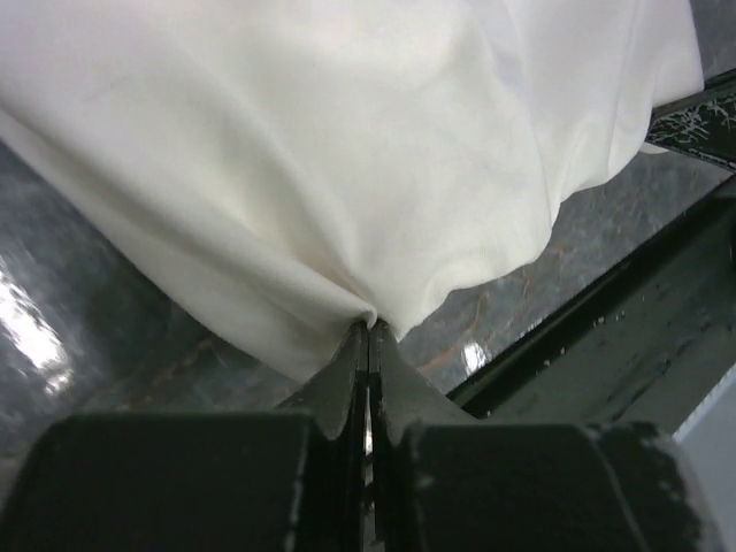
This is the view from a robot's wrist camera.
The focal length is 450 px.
Give an estimate of the distance between the spot at pixel (135, 114) and the spot at pixel (580, 199).
[a] 378 mm [b] 750 mm [c] 191 mm [d] 1487 mm
=> [c] 191 mm
From where the camera sits, does the spot at pixel (415, 299) lie nearer than the spot at pixel (393, 414)?
[a] Yes [b] No
=> [b] No
Say whether the spot at pixel (307, 96) sits closer to the lens than the spot at pixel (487, 99) does.
[a] Yes [b] No
=> [a] Yes
Checking: how far is the spot at pixel (526, 25) from my camera right now?
[a] 18 mm [b] 38 mm [c] 163 mm [d] 78 mm
=> [c] 163 mm
Depth reading at the spot at pixel (135, 114)?
[a] 113 mm [b] 188 mm [c] 41 mm [d] 68 mm
=> [a] 113 mm
The spot at pixel (580, 199) — depth?
[a] 217 mm [b] 406 mm [c] 116 mm
=> [a] 217 mm
Q: distance between the spot at pixel (307, 96) and the spot at pixel (393, 414)?
[a] 164 mm [b] 95 mm
=> [b] 95 mm
